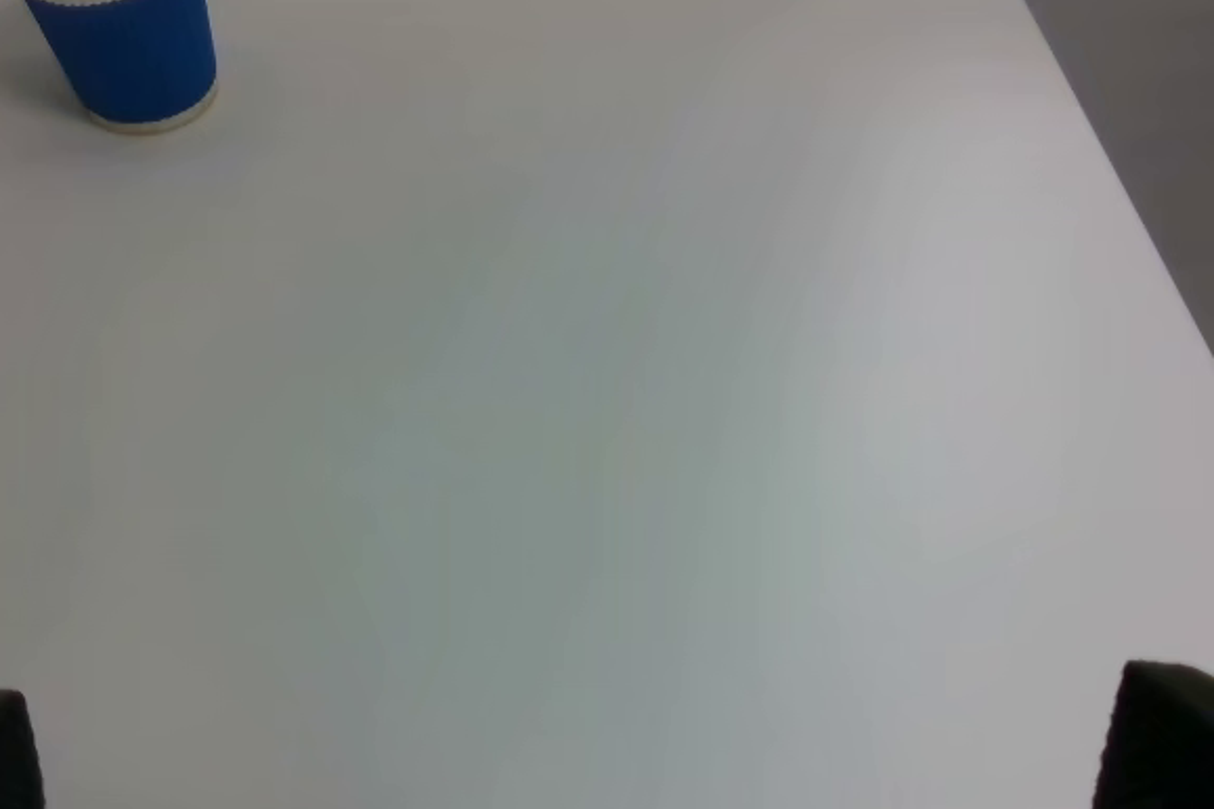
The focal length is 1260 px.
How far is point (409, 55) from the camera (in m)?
0.540
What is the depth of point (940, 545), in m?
0.374
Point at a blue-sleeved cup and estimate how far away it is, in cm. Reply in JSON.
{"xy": [120, 47], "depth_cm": 47.1}
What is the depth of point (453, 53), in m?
0.539
